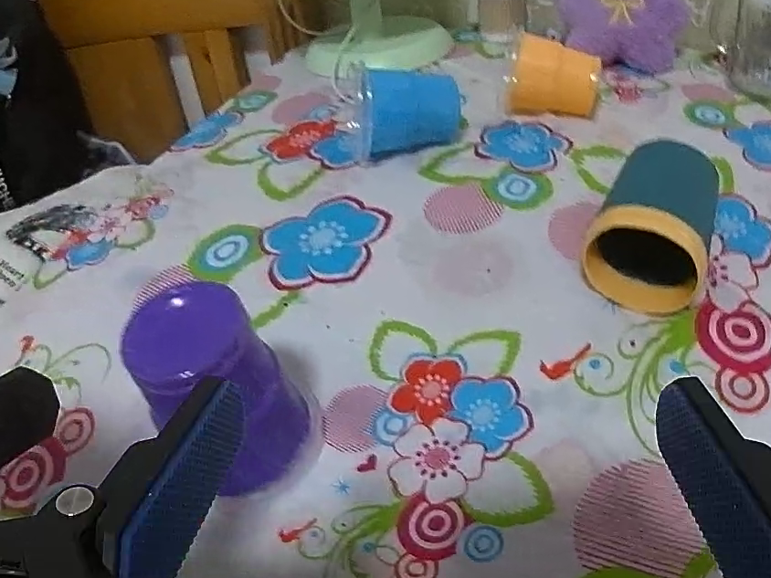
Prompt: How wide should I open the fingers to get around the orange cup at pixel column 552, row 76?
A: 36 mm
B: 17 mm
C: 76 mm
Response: C

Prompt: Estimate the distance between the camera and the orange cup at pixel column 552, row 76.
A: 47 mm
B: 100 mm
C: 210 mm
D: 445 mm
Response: D

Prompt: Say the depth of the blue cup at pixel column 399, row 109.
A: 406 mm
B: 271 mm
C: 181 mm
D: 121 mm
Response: A

